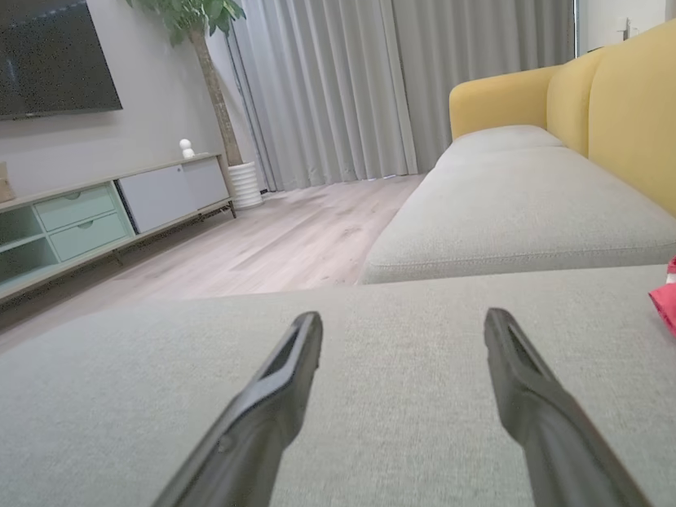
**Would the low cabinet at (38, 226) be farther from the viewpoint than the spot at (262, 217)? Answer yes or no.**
no

